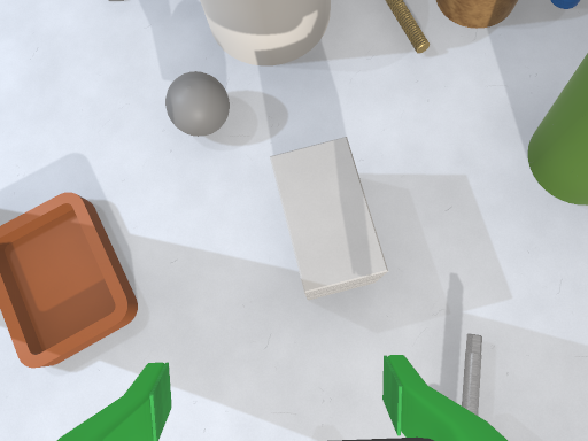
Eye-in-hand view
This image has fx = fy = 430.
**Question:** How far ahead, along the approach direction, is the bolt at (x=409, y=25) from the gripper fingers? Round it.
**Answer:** Approximately 15cm

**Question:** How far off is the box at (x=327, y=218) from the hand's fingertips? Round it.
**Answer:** Approximately 8cm

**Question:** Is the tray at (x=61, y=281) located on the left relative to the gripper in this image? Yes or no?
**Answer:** Yes

